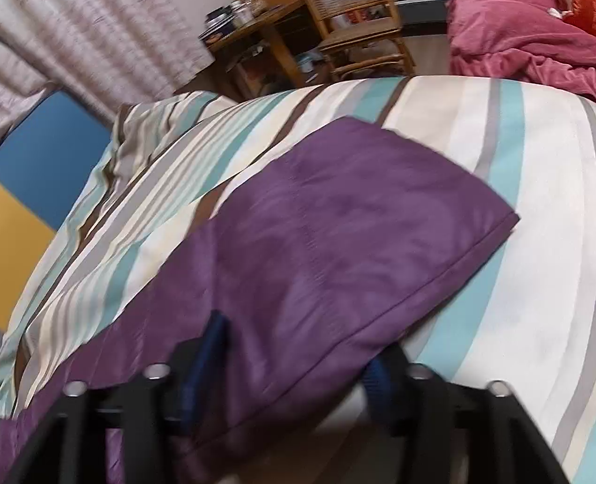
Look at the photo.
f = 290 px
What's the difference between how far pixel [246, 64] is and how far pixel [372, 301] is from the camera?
about 1.158 metres

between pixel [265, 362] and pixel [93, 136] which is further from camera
pixel [93, 136]

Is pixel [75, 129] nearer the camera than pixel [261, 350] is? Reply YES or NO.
NO

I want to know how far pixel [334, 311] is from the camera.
about 0.096 metres

